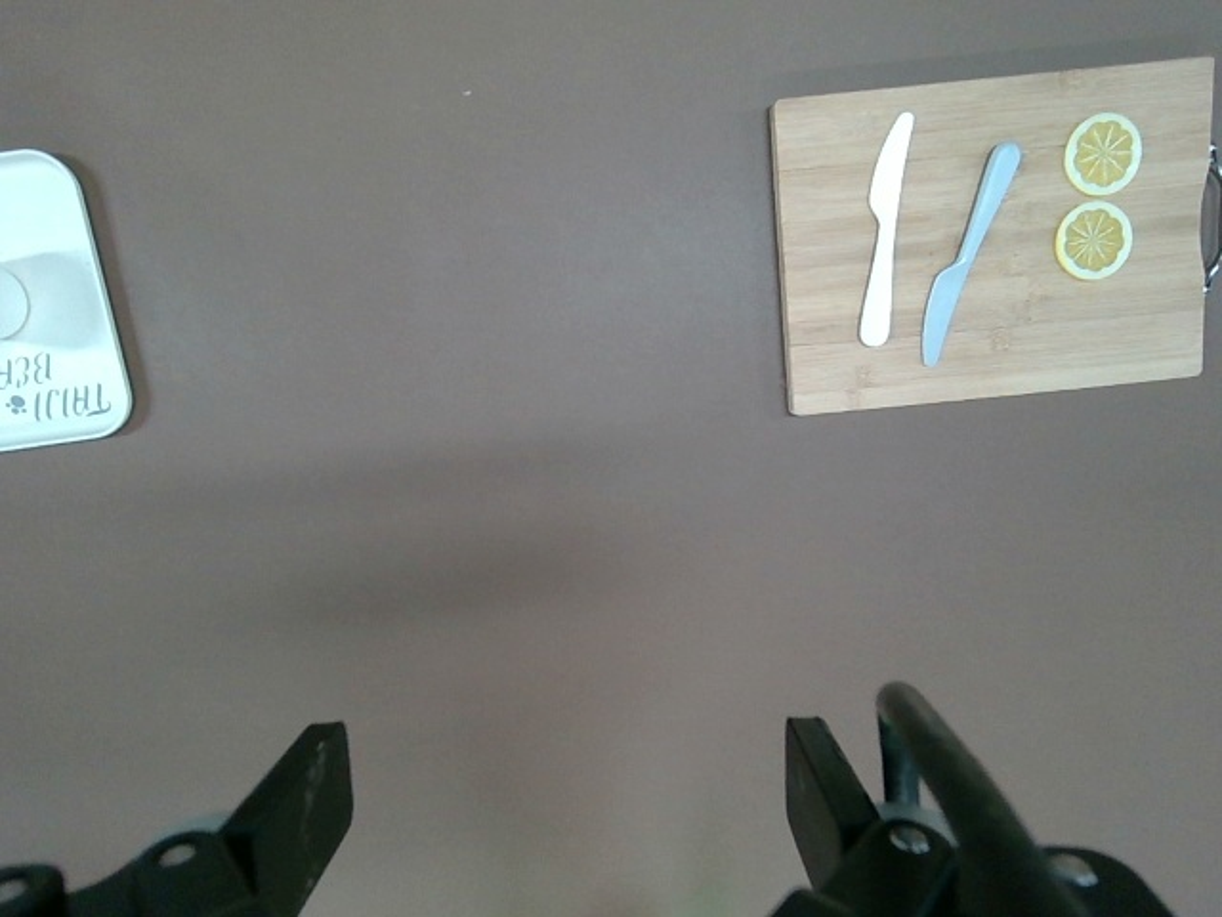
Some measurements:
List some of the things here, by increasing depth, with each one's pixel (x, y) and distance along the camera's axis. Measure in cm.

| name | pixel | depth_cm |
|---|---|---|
| light blue knife | [1001, 169] | 55.2 |
| lemon slice | [1104, 151] | 55.6 |
| white knife | [884, 191] | 55.9 |
| lemon slice | [1093, 241] | 56.7 |
| wooden cutting board | [1020, 325] | 57.7 |
| white tray | [63, 379] | 58.6 |

